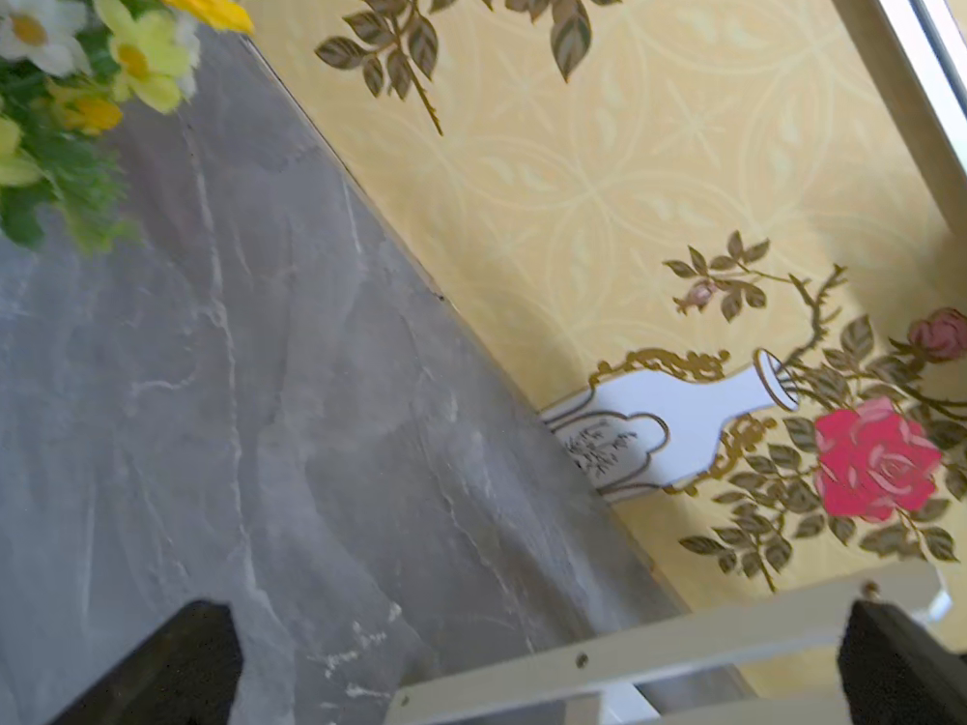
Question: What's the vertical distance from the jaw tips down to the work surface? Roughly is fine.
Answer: Approximately 27 cm.

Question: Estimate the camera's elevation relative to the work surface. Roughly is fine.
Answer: Approximately 34 cm.

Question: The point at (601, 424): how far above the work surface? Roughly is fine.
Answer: Approximately 3 cm.

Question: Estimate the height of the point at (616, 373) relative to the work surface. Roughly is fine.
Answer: Approximately 8 cm.

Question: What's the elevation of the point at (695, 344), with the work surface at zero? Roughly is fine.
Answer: Approximately 16 cm.

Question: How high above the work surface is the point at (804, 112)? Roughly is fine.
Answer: Approximately 32 cm.

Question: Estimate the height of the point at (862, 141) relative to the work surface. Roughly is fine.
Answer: Approximately 34 cm.

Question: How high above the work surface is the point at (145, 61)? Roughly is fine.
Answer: Approximately 18 cm.

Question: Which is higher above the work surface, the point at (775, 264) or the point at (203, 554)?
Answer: The point at (775, 264).

